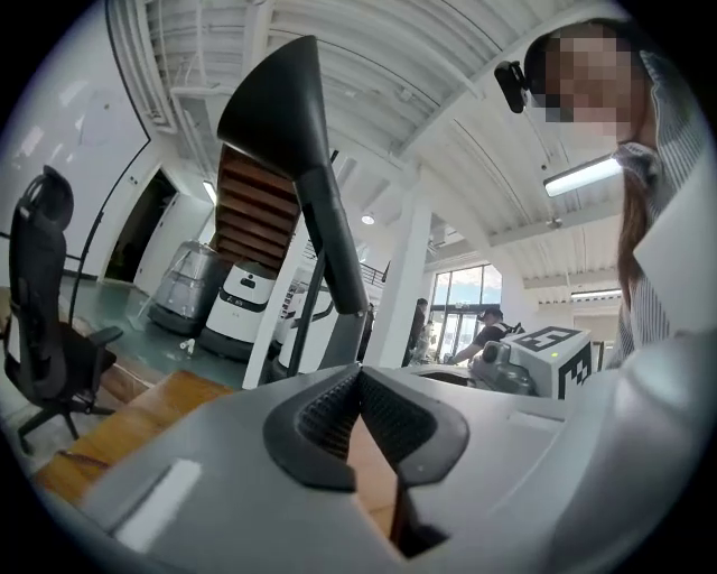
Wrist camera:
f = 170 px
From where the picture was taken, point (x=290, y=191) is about 6.3 feet away.
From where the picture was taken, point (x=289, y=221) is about 7.6 feet away.
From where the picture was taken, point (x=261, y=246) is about 8.2 feet away.
